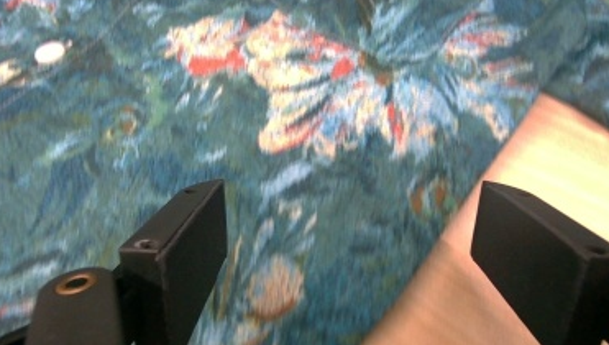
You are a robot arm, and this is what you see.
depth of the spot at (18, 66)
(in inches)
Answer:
Somewhere near 6.8 inches.
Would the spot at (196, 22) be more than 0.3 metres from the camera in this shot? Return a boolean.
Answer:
false
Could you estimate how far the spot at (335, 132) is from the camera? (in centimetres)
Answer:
The depth is 13.7 centimetres.
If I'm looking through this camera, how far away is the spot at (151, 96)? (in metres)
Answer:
Approximately 0.156 metres.
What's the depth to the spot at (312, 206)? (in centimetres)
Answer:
I'd say 12.5 centimetres.
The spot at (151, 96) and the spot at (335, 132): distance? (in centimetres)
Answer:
About 8.2 centimetres apart.
